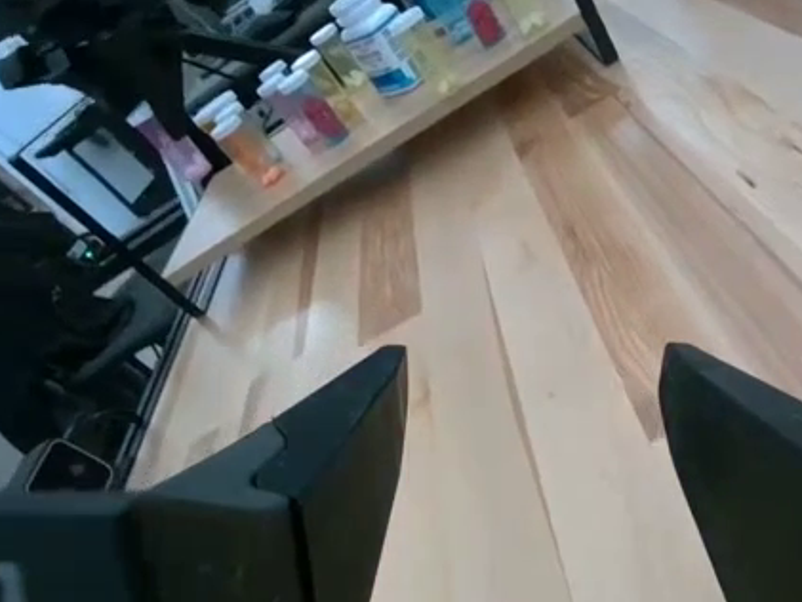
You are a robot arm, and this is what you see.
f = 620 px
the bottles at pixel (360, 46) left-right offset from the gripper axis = left: 10.6 centimeters
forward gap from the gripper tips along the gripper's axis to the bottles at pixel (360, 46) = 42.5 centimeters
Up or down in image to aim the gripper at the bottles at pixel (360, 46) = up
